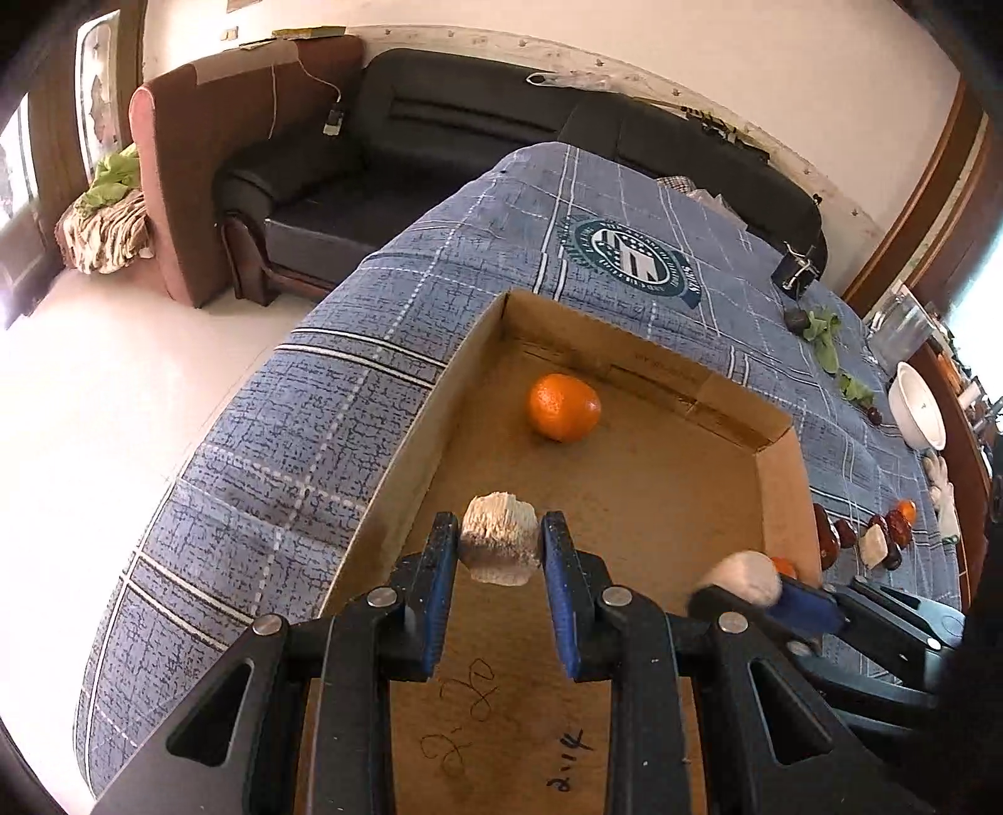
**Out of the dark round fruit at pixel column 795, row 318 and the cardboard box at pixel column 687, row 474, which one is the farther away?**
the dark round fruit

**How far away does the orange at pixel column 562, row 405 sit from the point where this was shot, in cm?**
16.8 cm

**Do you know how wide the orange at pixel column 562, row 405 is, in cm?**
3.4 cm

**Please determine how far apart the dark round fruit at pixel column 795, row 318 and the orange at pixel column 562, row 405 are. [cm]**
38.8 cm

